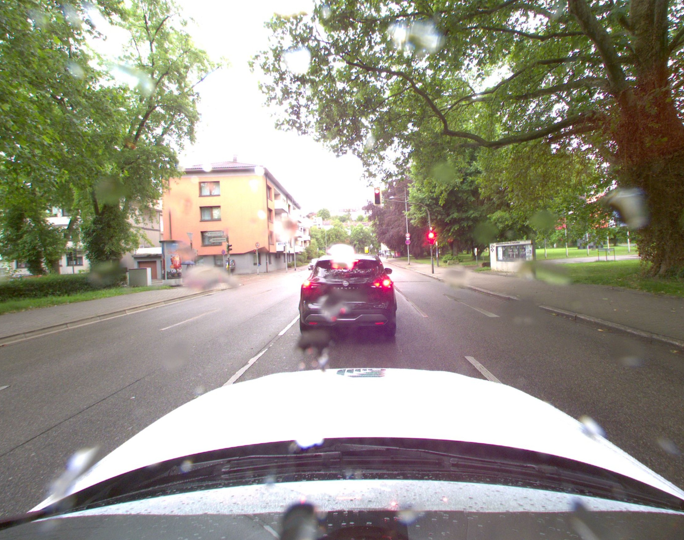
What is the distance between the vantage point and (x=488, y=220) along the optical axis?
29.4 m

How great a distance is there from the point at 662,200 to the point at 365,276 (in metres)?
9.95

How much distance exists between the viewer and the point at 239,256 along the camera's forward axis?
3468 cm

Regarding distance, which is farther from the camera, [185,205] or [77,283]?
[185,205]

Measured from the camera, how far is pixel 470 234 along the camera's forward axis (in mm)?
32241

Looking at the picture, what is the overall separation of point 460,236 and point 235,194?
25628 millimetres

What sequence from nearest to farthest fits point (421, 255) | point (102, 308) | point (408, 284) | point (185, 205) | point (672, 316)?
point (672, 316) → point (102, 308) → point (408, 284) → point (185, 205) → point (421, 255)

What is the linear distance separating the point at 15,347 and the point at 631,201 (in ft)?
53.7

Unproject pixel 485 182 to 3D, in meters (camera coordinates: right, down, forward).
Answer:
(6.67, -4.02, 13.46)

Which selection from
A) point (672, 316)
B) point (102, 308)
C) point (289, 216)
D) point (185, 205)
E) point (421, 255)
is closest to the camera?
point (672, 316)

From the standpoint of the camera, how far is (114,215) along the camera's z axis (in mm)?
17469

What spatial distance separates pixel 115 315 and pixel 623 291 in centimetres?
1578

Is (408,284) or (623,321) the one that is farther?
(408,284)

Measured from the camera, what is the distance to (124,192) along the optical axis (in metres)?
18.4

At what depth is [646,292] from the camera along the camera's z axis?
7967mm

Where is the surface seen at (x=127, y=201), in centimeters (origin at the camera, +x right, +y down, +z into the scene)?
(-1249, -399, 1804)

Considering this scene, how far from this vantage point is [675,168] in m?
8.55

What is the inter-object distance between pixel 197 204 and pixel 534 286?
33.8 meters

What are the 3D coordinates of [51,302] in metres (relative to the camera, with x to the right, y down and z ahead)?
(-11.12, 1.19, 12.24)

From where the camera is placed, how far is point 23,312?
1055 cm

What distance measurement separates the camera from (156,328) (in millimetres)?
7724

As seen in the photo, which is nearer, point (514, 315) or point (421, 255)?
point (514, 315)

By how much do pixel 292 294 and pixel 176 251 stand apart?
1290 cm
